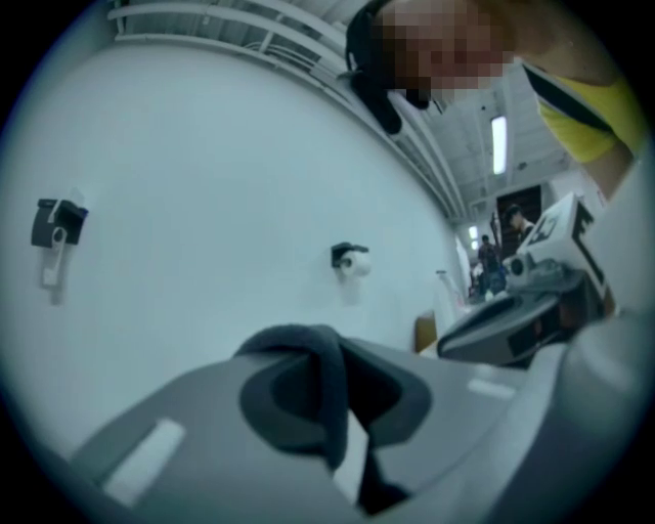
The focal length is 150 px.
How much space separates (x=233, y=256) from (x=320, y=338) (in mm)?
470

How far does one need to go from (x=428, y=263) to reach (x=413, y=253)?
0.42 m

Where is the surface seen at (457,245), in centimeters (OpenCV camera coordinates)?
(379.4, -50.5, 372.3)

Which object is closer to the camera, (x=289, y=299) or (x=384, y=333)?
(x=289, y=299)

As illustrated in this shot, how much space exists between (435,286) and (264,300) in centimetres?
89.7

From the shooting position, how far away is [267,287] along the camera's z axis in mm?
500

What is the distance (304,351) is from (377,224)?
1.02 metres

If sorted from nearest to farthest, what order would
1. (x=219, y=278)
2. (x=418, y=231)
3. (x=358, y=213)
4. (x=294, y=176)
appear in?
(x=219, y=278) < (x=294, y=176) < (x=358, y=213) < (x=418, y=231)

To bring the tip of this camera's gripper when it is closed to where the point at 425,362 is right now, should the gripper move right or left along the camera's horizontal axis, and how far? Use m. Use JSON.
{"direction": "right", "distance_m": 0.039}

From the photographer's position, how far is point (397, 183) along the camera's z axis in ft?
4.66

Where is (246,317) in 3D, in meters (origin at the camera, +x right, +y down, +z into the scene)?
(-0.259, 0.175, 0.437)

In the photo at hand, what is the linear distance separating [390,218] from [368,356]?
1228mm

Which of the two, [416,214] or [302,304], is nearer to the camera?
[302,304]

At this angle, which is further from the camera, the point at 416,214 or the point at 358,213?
the point at 416,214

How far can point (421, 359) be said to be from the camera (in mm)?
64

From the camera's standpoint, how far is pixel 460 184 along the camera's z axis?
237.0 cm

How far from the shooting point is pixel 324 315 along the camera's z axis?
0.62m

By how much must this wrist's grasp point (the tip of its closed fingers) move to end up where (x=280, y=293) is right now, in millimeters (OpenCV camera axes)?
(-175, 56, 415)

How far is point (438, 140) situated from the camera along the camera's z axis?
1.59 metres

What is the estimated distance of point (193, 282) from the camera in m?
0.36

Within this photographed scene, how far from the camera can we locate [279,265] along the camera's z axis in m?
0.54

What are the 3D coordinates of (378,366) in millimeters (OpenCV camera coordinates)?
(24, 50, 63)

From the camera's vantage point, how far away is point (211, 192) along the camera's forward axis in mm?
420

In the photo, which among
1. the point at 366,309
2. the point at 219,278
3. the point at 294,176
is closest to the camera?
the point at 219,278

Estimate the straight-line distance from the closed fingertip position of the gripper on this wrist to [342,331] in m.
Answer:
0.61

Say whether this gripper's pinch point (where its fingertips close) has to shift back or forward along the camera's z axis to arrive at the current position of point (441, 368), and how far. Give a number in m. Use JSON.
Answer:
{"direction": "back", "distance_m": 0.059}

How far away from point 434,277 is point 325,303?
1662 mm
